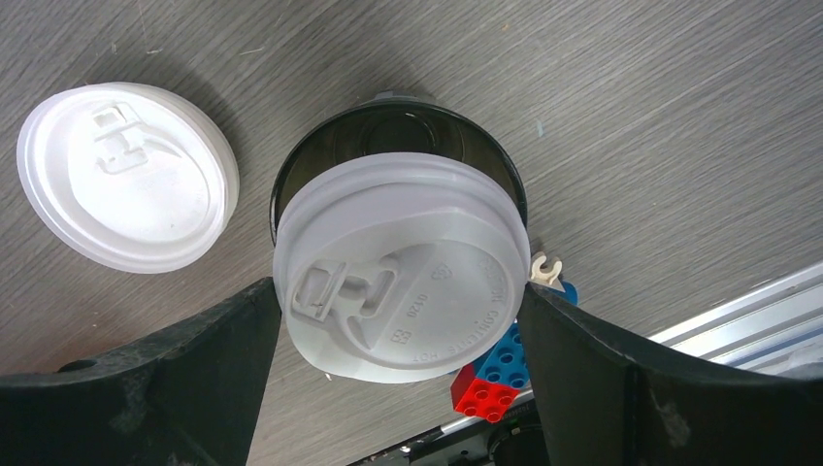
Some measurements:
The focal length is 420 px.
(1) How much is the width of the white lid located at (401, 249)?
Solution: 8.2cm.
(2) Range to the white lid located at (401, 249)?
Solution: 12.7cm.
